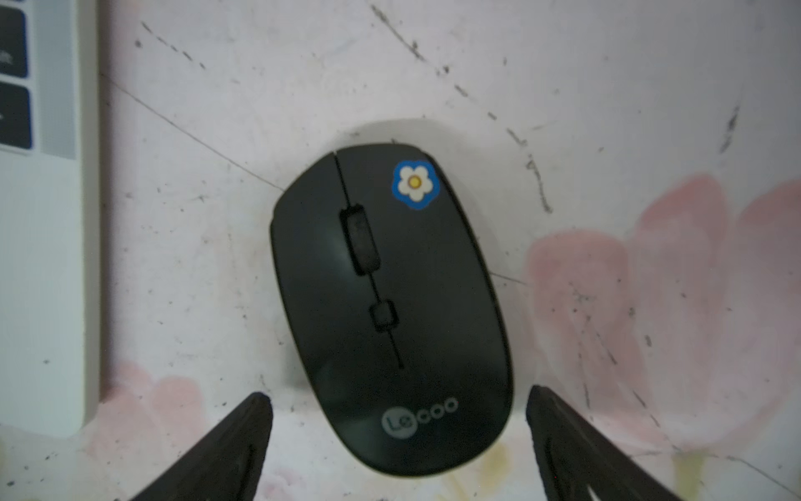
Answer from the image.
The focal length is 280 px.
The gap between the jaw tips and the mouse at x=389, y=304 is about 4 cm.
